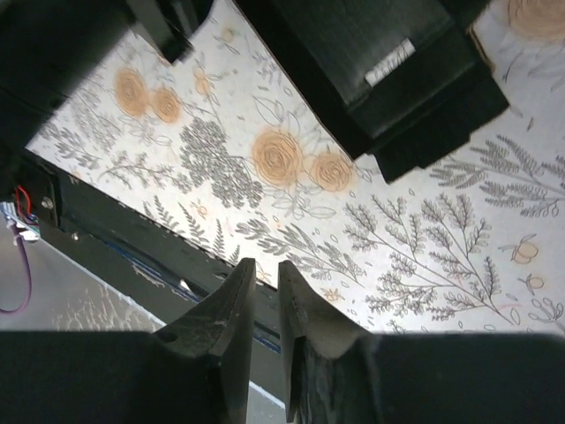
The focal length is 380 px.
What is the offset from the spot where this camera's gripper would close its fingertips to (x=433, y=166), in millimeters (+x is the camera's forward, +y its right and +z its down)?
(73, 92, -46)

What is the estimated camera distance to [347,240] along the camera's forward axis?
0.876 ft

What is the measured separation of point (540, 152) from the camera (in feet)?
0.637

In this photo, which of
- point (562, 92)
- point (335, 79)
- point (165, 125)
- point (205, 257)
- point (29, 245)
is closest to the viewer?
point (562, 92)

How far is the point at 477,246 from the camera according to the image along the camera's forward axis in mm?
225

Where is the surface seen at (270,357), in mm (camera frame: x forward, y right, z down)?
(345, -11, 132)

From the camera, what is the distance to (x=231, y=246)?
12.76 inches

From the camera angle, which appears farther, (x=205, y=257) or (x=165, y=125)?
(x=205, y=257)

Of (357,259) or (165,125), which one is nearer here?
(357,259)

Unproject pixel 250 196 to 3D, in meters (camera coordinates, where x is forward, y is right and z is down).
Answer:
(0.295, -0.025, -0.012)

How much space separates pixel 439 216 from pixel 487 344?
21.1cm

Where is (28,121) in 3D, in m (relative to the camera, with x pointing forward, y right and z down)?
(0.158, -0.109, -0.039)

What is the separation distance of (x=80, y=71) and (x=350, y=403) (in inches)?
6.87

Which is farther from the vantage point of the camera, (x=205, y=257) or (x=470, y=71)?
(x=205, y=257)

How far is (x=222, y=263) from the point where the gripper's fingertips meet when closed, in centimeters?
19.7

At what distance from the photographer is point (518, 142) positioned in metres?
0.197

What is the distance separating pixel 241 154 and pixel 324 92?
0.261ft

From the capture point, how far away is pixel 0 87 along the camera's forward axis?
0.467 ft

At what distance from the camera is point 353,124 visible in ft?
0.766

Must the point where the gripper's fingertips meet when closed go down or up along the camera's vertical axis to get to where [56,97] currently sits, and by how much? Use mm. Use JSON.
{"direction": "up", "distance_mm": 70}

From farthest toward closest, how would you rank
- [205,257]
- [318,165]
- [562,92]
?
[205,257]
[318,165]
[562,92]

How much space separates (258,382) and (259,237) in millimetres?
157

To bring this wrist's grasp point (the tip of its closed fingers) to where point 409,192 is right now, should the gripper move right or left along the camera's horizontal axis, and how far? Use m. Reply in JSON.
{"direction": "right", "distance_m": 0.083}

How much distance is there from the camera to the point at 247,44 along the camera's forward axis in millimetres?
250

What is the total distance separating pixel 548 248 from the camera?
0.681ft

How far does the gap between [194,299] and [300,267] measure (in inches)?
5.22

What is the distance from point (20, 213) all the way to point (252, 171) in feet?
1.270
